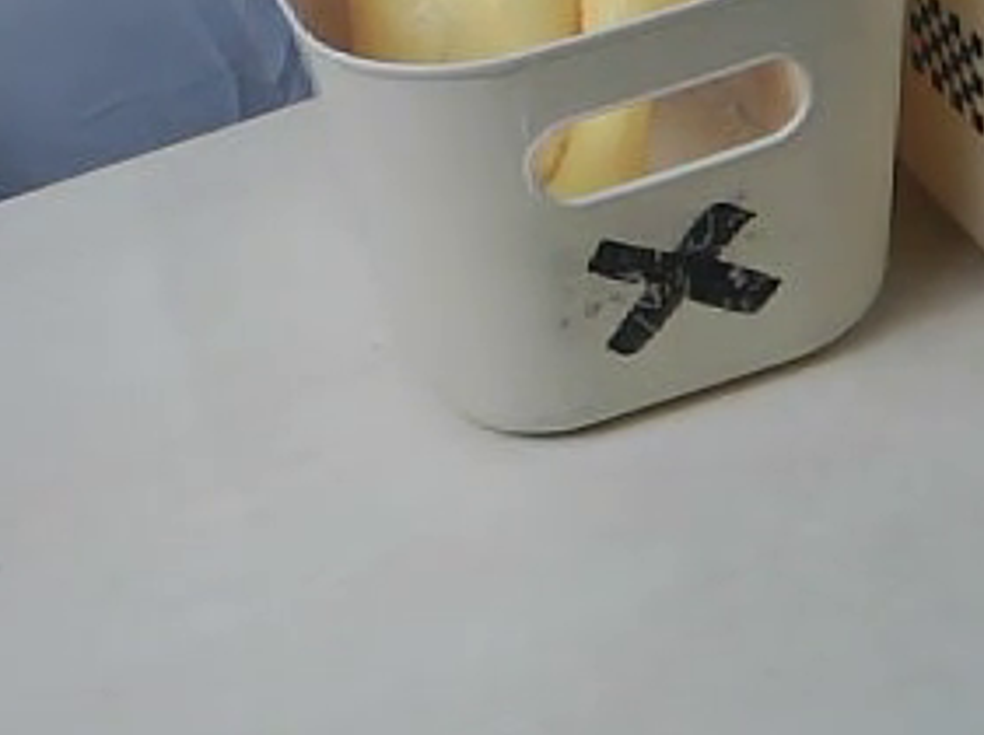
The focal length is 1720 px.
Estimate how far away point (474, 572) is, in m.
0.512
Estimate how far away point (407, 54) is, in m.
0.583
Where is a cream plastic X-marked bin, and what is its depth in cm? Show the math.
Location: (548, 316)
Opposite edges: (320, 96), (898, 96)
Apparent size = 898 - 320 = 578 px
Real size ≈ 16.4 cm
Distance = focal length * real size / apparent size = 1720 * 16.4 / 578 = 48.8 cm
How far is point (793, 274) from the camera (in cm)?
51.4
